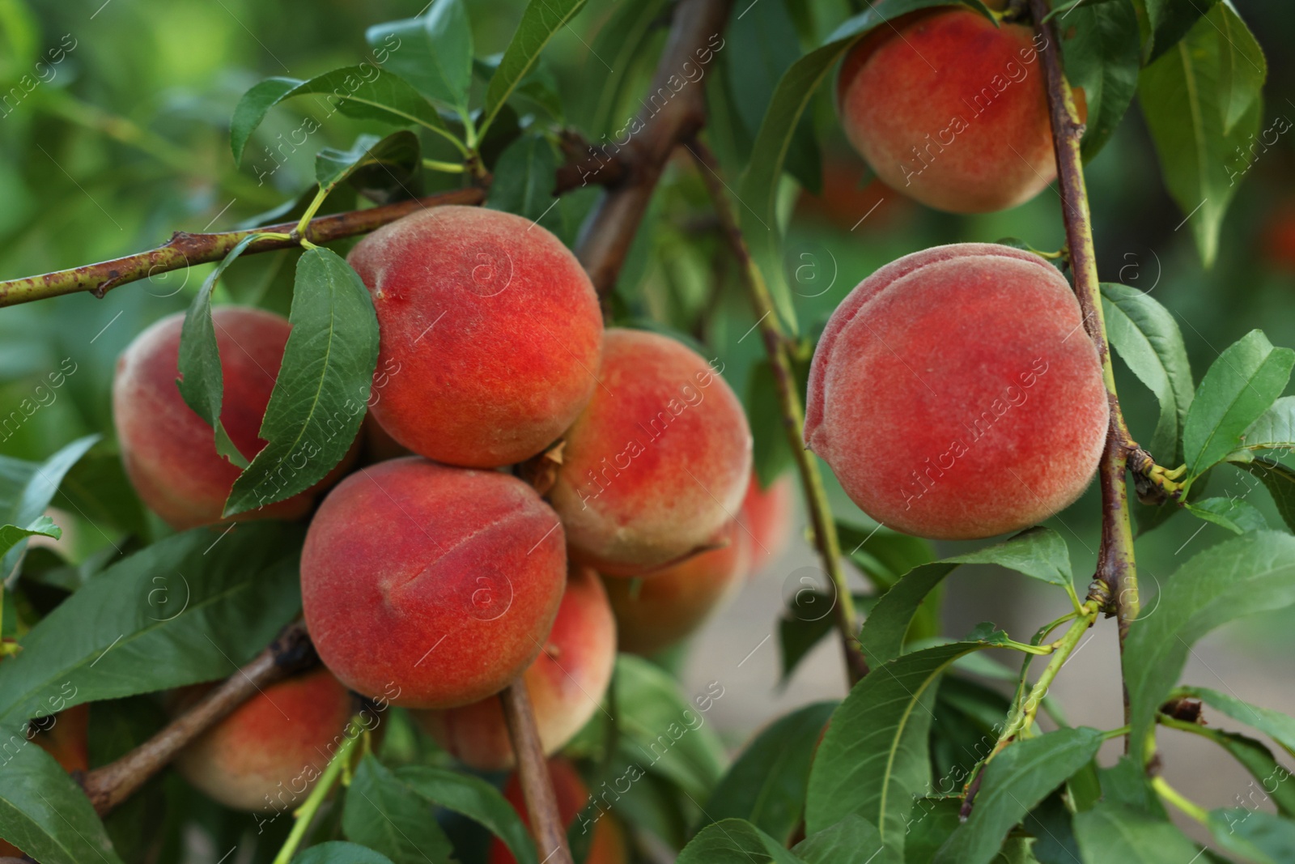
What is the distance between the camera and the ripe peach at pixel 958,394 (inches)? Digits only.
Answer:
12.8
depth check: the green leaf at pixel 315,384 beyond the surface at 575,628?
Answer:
No
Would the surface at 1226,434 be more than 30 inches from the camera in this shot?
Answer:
No
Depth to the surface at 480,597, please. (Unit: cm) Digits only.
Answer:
36.2
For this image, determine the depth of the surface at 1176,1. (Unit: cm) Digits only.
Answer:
37.7
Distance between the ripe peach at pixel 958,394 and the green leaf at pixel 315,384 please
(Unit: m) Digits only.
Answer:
0.149
